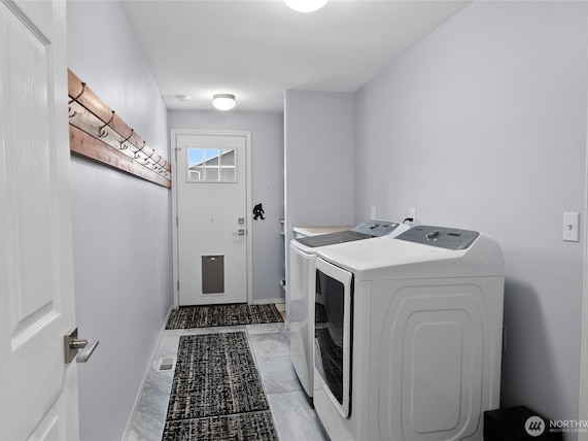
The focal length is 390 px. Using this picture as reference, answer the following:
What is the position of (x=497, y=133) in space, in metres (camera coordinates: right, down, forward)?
(1.01, -0.43, 1.93)

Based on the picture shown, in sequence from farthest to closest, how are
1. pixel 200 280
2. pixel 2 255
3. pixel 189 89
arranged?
pixel 200 280
pixel 189 89
pixel 2 255

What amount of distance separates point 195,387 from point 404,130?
2.34 m

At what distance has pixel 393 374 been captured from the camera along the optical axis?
163 cm

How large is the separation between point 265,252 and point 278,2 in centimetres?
312

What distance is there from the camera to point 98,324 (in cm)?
157

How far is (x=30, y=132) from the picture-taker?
717mm

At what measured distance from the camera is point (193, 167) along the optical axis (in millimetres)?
4551

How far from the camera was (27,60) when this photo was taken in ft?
2.35

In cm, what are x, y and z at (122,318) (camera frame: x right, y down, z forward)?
(-89, 51, 199)

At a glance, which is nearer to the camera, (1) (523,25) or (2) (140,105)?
(1) (523,25)

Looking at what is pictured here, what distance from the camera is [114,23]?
1911 mm

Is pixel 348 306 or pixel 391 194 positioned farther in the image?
pixel 391 194

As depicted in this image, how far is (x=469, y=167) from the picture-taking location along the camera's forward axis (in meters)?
2.14

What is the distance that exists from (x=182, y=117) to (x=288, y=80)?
1.63 meters

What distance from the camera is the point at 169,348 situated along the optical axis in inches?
132

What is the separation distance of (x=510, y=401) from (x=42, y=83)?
2.24 metres

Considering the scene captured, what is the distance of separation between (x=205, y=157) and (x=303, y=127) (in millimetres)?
1404

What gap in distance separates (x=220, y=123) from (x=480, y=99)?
317 centimetres

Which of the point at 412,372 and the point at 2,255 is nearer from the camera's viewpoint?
the point at 2,255

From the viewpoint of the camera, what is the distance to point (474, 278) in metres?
1.68

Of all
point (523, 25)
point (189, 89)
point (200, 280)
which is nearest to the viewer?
point (523, 25)

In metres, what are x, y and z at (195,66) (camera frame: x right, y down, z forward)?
(-0.77, -1.20, 3.02)
